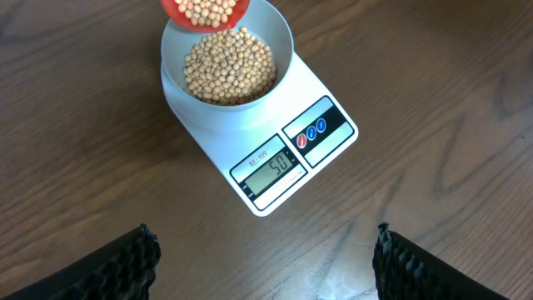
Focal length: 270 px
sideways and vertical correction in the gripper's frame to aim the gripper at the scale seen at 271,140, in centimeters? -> Right: 0.2 cm and down: 4.8 cm.
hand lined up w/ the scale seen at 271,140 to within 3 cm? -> No.
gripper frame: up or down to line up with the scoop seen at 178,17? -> Up.
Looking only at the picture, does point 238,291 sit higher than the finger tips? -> No.
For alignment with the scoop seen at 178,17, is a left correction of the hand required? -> Yes.
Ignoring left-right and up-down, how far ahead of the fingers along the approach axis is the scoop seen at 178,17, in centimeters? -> 18.0 cm.
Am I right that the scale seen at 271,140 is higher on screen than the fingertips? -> Yes.
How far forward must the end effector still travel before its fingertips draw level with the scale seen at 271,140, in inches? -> 7.8 in.
